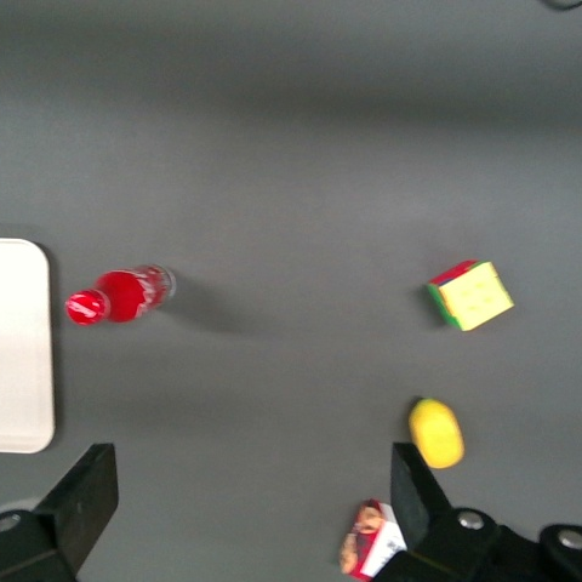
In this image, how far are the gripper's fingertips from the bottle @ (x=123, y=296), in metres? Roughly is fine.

About 0.29 metres.

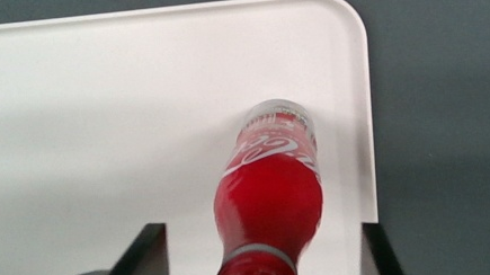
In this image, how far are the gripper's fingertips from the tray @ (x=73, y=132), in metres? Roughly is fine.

About 0.21 metres.

